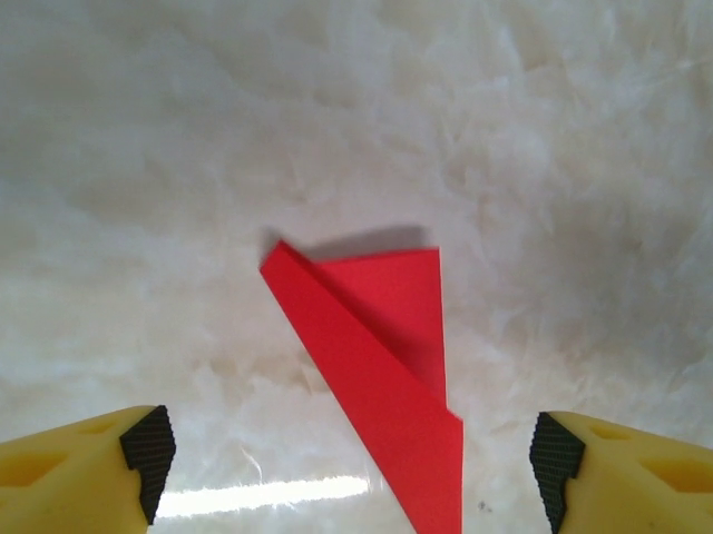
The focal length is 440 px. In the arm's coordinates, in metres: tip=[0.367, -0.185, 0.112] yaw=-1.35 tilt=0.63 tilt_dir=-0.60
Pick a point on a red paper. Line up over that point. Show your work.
Red paper: pixel (364, 314)
Where the gripper would land: (240, 343)
Gap right in the image ≈ 0.054 m
Gap up in the image ≈ 0.011 m
Image right, in the arm's axes = (cos(yaw), sin(yaw)) = (cos(-1.35), sin(-1.35)) = (0.219, -0.976)
Image up, in the arm's axes = (-sin(yaw), cos(yaw)) = (0.976, 0.219)
Move = gap right × image right + gap up × image up = 0.054 × (0.219, -0.976) + 0.011 × (0.976, 0.219) = (0.023, -0.050) m
Target = tip + move = (0.367, -0.185) + (0.023, -0.050) = (0.390, -0.235) m
Length of the move = √(0.023² + (-0.050)²) = 0.055 m
Lined up before the move (within 0.02 m)? 0.055 ≥ 0.02, so no
